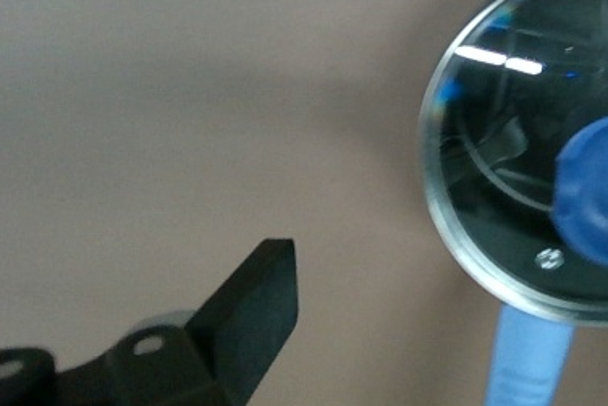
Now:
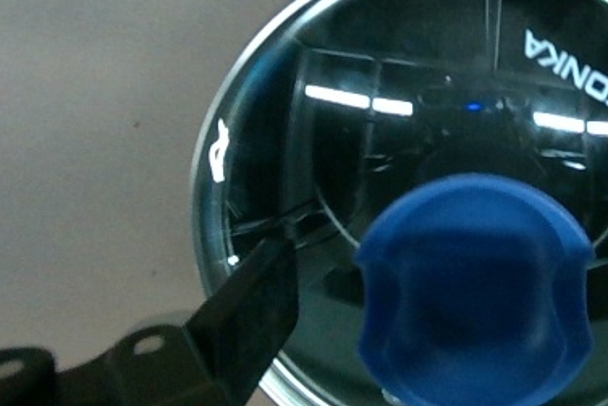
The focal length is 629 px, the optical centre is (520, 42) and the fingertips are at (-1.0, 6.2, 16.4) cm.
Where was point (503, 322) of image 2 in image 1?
out of view
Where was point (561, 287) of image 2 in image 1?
out of view
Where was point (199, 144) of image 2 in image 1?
[430, 86]
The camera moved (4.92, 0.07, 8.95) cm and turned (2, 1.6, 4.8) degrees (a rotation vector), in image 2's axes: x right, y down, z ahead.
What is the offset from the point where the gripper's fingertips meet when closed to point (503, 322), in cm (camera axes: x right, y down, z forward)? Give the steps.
Same point in image 1: out of view, so can't triangulate
Depth by eye ≈ 14.6 cm
Right of the camera = (x - centre x) × depth / focal length = (503 - 520) × 14.6 / 629 = -0.4 cm
Down from the camera = (y - centre y) × depth / focal length = (322 - 42) × 14.6 / 629 = 6.5 cm
Offset = (right, down, depth) - fingertips = (-0.4, 6.5, 14.6) - (-1.0, 6.2, 16.4) = (0.6, 0.3, -1.8) cm
If I closed now, would that point be between the fingertips? yes
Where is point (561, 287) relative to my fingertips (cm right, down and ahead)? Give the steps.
Same point in image 1: out of view, so can't triangulate
Depth by eye ≈ 14.5 cm
Right of the camera = (x - centre x) × depth / focal length = (561 - 520) × 14.5 / 629 = 0.9 cm
Down from the camera = (y - centre y) × depth / focal length = (287 - 42) × 14.5 / 629 = 5.6 cm
Offset = (right, down, depth) - fingertips = (0.9, 5.6, 14.5) - (-1.0, 6.2, 16.4) = (1.9, -0.6, -1.9) cm
If I closed now, would that point be between the fingertips? yes
